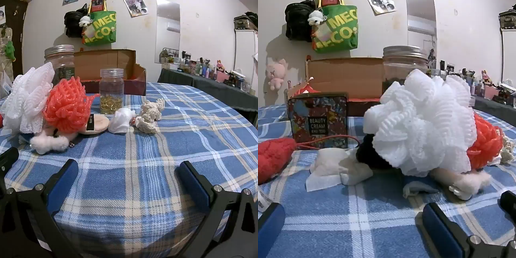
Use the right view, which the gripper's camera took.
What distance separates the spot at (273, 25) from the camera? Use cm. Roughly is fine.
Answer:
Approx. 97 cm
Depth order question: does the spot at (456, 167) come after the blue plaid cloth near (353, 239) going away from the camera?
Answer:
Yep
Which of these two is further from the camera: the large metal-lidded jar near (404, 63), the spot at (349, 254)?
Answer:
The large metal-lidded jar near (404, 63)
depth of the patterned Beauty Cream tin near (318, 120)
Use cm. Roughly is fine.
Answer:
Approx. 18 cm
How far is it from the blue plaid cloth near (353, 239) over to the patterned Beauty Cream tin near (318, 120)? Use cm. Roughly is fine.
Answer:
Approx. 14 cm
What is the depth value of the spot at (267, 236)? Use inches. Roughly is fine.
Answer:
Approx. 2 in
